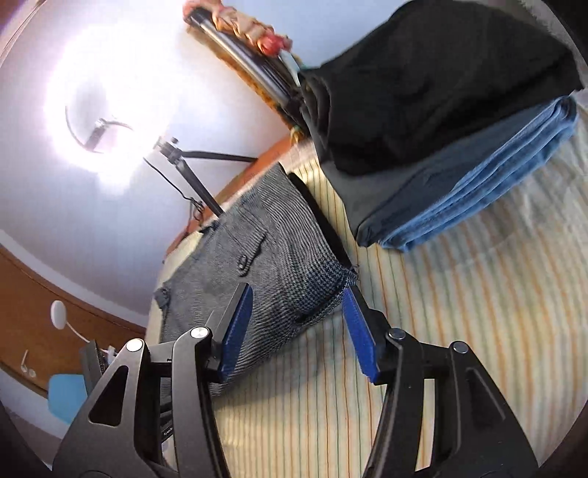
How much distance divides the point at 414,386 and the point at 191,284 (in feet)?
1.216

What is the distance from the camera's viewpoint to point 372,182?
0.130 meters

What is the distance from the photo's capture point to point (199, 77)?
307mm

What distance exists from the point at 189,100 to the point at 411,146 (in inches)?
16.03

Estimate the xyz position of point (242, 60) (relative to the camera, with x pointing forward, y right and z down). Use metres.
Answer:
(0.251, -0.075, -0.251)

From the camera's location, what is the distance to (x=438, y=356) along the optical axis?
0.068 meters

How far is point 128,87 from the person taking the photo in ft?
0.826

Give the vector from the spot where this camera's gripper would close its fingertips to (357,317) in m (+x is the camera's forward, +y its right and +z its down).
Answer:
(-0.032, 0.028, 0.002)

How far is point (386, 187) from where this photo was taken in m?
0.123

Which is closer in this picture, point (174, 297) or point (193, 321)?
point (193, 321)

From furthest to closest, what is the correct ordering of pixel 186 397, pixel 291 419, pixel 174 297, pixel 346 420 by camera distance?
pixel 174 297, pixel 291 419, pixel 346 420, pixel 186 397

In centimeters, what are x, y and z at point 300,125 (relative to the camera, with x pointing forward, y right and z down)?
(32.6, 1.0, -16.8)

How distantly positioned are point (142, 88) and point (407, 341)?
47.1cm

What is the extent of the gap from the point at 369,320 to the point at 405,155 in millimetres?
90

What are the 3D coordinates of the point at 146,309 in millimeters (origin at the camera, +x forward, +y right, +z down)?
(1316, -1063, 547)

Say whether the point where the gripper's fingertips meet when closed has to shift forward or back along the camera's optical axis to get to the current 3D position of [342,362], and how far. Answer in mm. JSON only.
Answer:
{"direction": "forward", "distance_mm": 21}

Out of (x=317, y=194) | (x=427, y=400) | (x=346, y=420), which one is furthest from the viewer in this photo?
(x=317, y=194)

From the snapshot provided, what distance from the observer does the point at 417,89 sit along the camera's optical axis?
4.39 inches

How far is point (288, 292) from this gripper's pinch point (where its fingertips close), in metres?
0.035

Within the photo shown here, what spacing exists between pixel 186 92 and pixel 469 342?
0.507m

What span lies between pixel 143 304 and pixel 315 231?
1563 millimetres

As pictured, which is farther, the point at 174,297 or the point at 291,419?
the point at 174,297

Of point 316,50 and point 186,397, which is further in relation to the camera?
point 316,50

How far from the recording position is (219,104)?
36.0cm

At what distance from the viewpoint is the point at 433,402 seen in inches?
3.60

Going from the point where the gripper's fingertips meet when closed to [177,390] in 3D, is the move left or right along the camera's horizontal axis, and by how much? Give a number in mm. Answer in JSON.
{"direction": "left", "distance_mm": 36}

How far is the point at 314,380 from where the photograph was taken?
0.156 m
